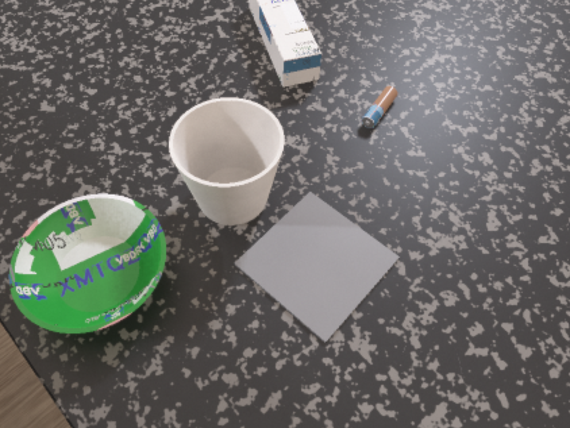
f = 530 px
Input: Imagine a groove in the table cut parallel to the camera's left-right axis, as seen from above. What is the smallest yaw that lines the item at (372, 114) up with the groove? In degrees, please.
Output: 57
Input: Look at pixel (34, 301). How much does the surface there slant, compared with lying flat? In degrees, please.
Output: 52
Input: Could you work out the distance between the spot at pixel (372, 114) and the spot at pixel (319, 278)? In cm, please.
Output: 17.6
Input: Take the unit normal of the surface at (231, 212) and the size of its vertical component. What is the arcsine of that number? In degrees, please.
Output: 10
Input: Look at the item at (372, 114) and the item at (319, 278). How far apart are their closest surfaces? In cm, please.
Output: 9.5
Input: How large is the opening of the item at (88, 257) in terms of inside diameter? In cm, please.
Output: 10.9
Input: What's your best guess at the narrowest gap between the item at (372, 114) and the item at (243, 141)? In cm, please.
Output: 11.3
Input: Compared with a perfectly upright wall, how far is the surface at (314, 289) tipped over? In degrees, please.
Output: 90
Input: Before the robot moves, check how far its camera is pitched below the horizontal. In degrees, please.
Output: 58
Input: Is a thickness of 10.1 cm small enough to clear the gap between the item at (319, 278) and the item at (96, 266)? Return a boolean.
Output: False
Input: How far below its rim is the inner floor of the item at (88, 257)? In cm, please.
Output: 2.5
